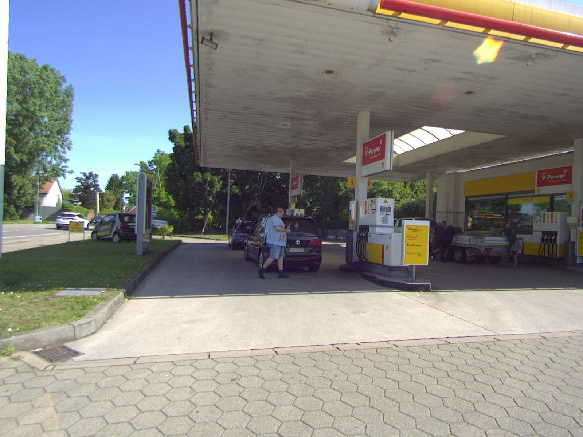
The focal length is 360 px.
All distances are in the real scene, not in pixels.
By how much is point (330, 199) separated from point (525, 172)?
21167mm

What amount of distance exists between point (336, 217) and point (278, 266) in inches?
1229

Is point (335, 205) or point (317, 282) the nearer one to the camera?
point (317, 282)

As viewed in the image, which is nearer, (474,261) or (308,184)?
(474,261)

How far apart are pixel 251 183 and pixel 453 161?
2293 cm

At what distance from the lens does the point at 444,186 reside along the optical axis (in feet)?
71.8

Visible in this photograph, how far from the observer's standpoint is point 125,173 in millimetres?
52048

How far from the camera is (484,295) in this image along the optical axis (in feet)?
24.4

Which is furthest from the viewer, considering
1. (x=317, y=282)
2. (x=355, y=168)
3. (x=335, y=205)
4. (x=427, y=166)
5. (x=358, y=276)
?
(x=335, y=205)

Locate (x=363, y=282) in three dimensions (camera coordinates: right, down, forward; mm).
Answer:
(1682, 1441, 8367)

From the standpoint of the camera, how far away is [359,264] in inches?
409

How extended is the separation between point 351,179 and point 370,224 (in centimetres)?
198

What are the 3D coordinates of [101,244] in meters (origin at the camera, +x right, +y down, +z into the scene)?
(-7.80, 1.03, 14.60)

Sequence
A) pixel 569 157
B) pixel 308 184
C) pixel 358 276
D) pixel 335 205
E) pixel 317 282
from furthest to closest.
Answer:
pixel 308 184, pixel 335 205, pixel 569 157, pixel 358 276, pixel 317 282

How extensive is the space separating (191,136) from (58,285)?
420 inches

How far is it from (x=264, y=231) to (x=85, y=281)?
402 cm

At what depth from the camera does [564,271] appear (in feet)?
38.5

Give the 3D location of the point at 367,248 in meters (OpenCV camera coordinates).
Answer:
(2.08, 0.79, 9.93)

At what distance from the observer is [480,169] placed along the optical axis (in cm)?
1952

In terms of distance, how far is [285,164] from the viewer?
22373 millimetres

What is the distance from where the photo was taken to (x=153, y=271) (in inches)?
365

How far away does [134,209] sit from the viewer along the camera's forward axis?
39.1 feet

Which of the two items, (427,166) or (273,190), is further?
(273,190)
